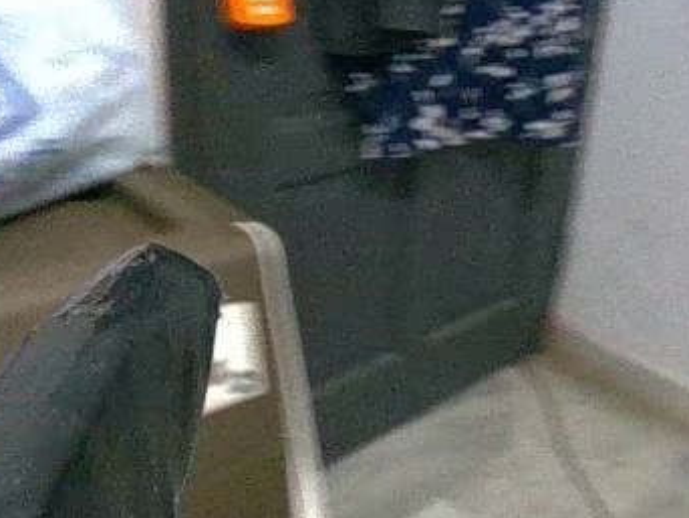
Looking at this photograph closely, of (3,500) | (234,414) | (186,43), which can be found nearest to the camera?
(3,500)

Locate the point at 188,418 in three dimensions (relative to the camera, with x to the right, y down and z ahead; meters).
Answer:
(-0.017, 0.018, 0.093)

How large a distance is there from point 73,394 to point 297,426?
39.7 centimetres

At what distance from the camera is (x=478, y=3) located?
3.666 ft

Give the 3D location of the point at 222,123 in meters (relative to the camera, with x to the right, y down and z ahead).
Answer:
(-0.141, -0.157, 0.973)

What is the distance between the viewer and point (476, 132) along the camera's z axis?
1.211m

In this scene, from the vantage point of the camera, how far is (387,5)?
92.0 centimetres

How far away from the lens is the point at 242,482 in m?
0.437

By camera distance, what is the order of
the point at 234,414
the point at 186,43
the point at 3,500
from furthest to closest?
the point at 186,43 → the point at 234,414 → the point at 3,500

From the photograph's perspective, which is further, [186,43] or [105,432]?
[186,43]

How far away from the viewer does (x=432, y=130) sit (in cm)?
110.6

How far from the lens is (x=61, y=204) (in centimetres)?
49.9

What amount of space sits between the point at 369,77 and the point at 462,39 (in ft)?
0.525

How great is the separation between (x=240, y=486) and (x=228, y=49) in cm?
62.3

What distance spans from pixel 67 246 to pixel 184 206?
65 millimetres

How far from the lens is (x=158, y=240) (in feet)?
1.427

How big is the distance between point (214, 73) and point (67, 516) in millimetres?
916

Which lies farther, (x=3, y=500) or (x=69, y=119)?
(x=69, y=119)

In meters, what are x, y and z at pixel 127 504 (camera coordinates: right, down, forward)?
(-0.019, 0.022, 0.075)

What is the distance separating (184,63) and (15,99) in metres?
0.488

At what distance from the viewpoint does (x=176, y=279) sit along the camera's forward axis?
9.0 cm

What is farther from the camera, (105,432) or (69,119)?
(69,119)

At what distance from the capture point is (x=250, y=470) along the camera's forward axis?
0.439m
